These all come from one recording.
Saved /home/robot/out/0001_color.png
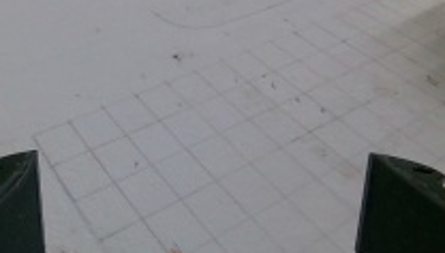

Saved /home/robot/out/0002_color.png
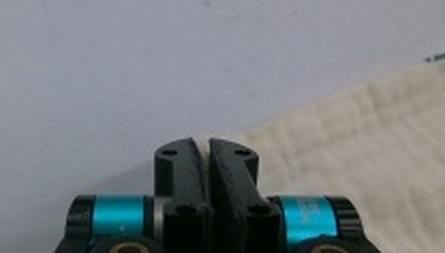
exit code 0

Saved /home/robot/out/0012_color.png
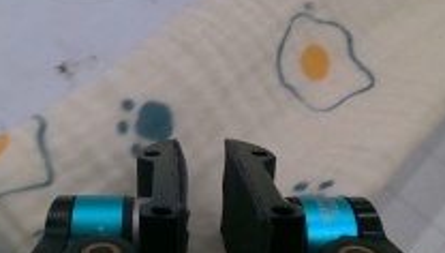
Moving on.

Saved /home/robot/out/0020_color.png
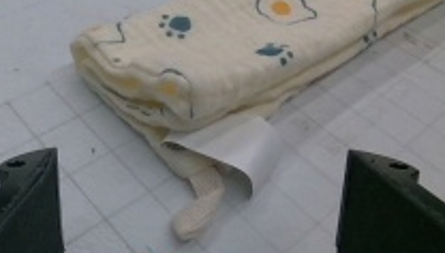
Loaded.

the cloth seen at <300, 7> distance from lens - 236mm
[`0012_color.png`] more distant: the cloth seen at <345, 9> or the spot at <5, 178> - the cloth seen at <345, 9>
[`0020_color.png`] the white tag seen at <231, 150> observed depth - 171mm
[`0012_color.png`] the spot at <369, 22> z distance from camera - 150mm
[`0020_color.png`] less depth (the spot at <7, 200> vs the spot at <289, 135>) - the spot at <7, 200>
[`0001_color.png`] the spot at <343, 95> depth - 269mm
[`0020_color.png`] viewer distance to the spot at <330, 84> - 228mm
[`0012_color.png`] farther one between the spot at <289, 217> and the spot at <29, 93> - the spot at <29, 93>
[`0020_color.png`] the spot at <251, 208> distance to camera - 172mm
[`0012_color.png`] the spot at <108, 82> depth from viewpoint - 113mm
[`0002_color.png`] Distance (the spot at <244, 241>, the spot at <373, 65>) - 113mm
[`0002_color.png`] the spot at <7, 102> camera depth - 122mm
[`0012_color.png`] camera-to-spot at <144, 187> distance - 89mm
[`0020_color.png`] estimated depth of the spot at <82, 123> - 186mm
